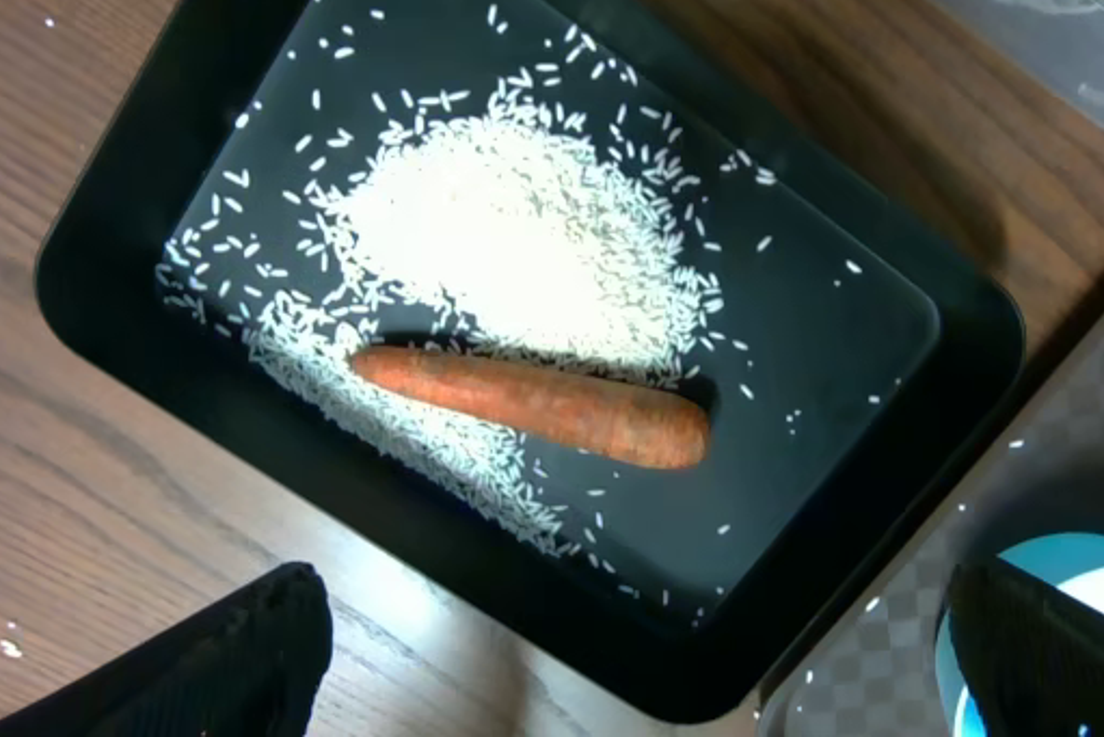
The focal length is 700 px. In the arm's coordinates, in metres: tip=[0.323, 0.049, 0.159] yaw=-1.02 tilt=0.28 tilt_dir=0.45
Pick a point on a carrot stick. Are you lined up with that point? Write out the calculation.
Carrot stick: at (636, 424)
Going straight down, the gripper lands at: (619, 361)
Offset right in the image ≈ 0.006 m
Offset up in the image ≈ -0.018 m
Image right, in the arm's axes = (cos(yaw), sin(yaw)) = (cos(-1.02), sin(-1.02)) = (0.523, -0.852)
Image up, in the arm's axes = (-sin(yaw), cos(yaw)) = (0.852, 0.523)
Move = offset right * image right + offset up * image up = 0.006 * (0.523, -0.852) + (-0.018) * (0.852, 0.523) = (-0.012, -0.015) m
New position = tip + move = (0.323, 0.049) + (-0.012, -0.015) = (0.311, 0.034) m
Length of the move = sqrt((-0.012)^2 + (-0.015)^2) = 0.019 m
Lined up (within 0.02 m)? 0.019 < 0.02, so yes
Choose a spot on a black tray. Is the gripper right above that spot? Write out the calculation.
Black tray: at (871, 459)
Going straight down, the gripper lands at: (619, 361)
Offset right in the image ≈ 0.093 m
Offset up in the image ≈ -0.035 m
Image right, in the arm's axes = (cos(yaw), sin(yaw)) = (cos(-1.02), sin(-1.02)) = (0.523, -0.852)
Image up, in the arm's axes = (-sin(yaw), cos(yaw)) = (0.852, 0.523)
Move = offset right * image right + offset up * image up = 0.093 * (0.523, -0.852) + (-0.035) * (0.852, 0.523) = (0.019, -0.098) m
New position = tip + move = (0.323, 0.049) + (0.019, -0.098) = (0.342, -0.049) m
Length of the move = sqrt(0.019^2 + (-0.098)^2) = 0.100 m
Lined up (within 0.02 m)? 0.100 >= 0.02, so no
